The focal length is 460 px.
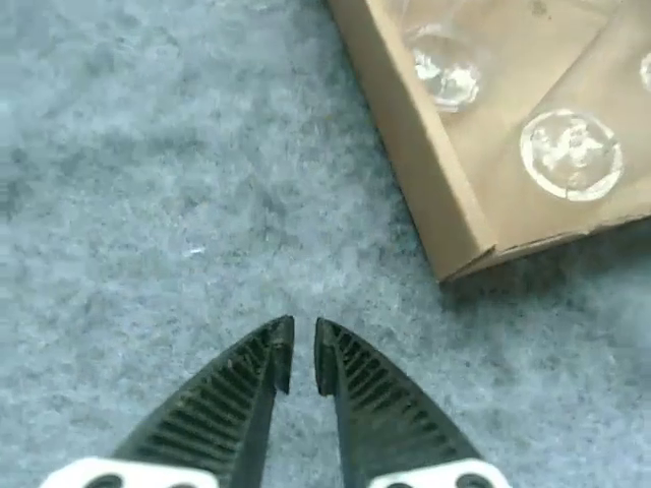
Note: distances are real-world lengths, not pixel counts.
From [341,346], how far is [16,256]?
11.2 cm

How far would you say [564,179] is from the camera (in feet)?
0.56

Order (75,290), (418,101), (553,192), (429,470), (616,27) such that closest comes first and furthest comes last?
(429,470) → (418,101) → (75,290) → (553,192) → (616,27)

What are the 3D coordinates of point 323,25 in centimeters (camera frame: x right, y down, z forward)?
(-0.5, -8.6, 18.2)

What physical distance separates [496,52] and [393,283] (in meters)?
0.10

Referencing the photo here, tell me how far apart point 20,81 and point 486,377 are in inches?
7.60

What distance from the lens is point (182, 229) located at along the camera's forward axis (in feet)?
0.51

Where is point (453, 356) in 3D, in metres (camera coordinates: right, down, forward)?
(0.037, 0.036, 0.149)

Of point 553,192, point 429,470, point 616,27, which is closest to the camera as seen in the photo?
point 429,470

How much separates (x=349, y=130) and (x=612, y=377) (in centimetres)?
12.3

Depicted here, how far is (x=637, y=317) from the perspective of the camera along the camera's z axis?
15.6cm

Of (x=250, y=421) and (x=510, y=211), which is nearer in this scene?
(x=250, y=421)

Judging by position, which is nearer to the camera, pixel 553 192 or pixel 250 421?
pixel 250 421

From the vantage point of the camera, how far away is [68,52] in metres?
0.17

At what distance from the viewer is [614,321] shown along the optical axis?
15.6 centimetres

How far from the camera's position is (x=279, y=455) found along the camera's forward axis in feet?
0.45

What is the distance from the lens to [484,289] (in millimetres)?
156

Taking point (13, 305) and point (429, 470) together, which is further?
point (13, 305)

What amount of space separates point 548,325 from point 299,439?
0.293ft

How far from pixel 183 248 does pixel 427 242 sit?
3.18 inches

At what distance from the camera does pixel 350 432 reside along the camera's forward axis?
90 millimetres

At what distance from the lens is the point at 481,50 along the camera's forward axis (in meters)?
0.18

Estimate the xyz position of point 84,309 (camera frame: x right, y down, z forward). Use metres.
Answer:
(-0.080, 0.021, 0.146)
